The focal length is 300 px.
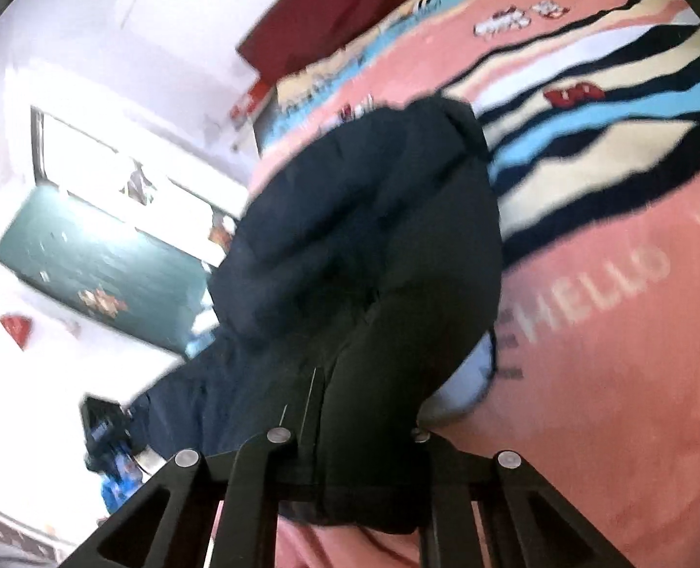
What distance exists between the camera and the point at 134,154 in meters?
1.248

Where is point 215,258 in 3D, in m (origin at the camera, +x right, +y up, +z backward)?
(-1.147, 0.229, -2.401)

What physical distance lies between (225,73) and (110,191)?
130.0 centimetres

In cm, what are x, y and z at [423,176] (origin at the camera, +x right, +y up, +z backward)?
(6.8, 10.1, -26.4)

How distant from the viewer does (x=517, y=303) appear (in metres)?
0.160

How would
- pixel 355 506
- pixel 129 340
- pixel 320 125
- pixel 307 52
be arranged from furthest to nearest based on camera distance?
pixel 129 340, pixel 307 52, pixel 320 125, pixel 355 506

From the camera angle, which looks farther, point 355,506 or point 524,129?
point 524,129

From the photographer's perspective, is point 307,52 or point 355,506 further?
point 307,52

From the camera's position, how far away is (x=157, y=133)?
1.186 metres

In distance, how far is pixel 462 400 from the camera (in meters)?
0.158

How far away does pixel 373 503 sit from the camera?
65 millimetres

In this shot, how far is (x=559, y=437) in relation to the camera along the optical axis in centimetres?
10.7

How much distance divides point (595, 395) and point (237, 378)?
1.019ft

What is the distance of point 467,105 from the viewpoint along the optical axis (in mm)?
266

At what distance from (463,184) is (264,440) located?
0.773 ft

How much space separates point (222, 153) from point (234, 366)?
5.032 ft

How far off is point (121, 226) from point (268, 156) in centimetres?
150.4

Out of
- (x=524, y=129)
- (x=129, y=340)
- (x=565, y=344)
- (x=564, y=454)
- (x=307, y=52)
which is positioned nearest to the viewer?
(x=564, y=454)

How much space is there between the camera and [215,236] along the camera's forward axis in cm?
298.8

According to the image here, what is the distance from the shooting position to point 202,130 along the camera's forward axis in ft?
4.531

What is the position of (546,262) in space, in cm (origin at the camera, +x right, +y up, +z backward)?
(12.0, 1.5, -15.6)

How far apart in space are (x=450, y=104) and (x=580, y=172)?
0.549 feet

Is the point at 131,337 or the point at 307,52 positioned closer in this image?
the point at 307,52
